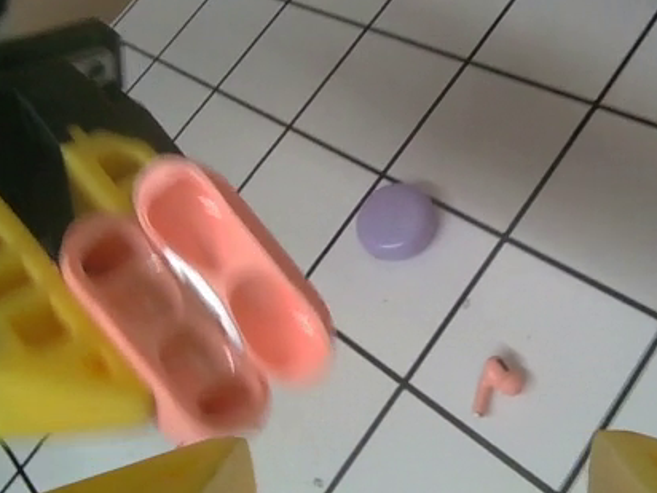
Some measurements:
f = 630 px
Suppose the lens faces south horizontally: is the tiny stemmed coral earbud near (498, 383) more to the east or west of the image centre?
Answer:
West
Were the photo reflected across its vertical midline, where would the tiny stemmed coral earbud near (498, 383) end up, left or right?
Answer:
Left
